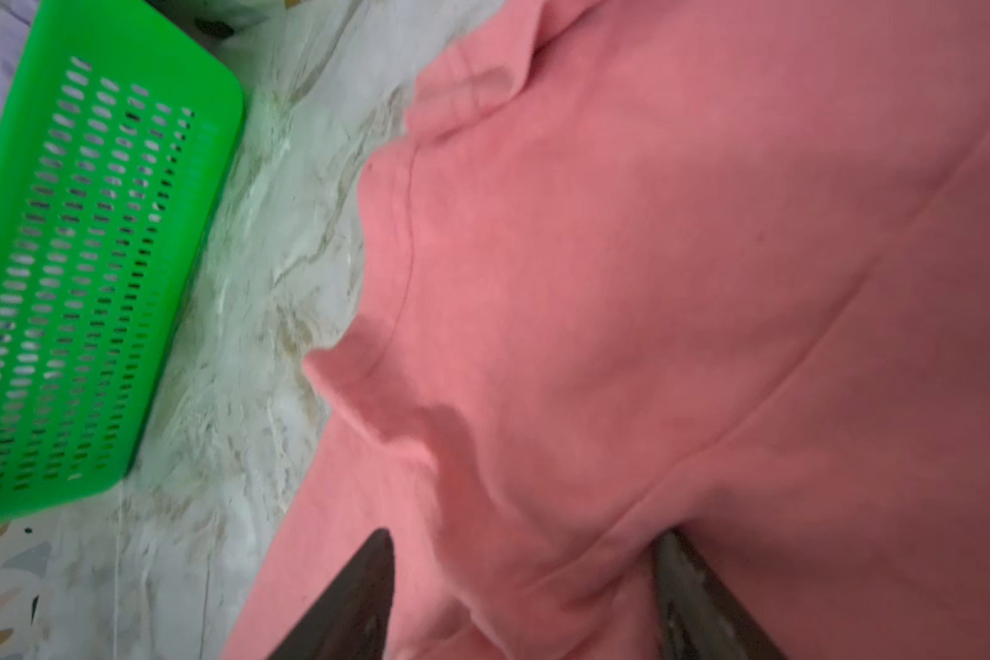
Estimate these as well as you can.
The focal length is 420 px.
The coral cloth seen at 749,208 sits toward which compass direction, east or west, if this photo was taken with the camera level and looking south? west
To spot the coral cloth seen at 749,208 near the end of an edge-to-edge sweep of the photo, should the sweep begin at the right or left edge? left
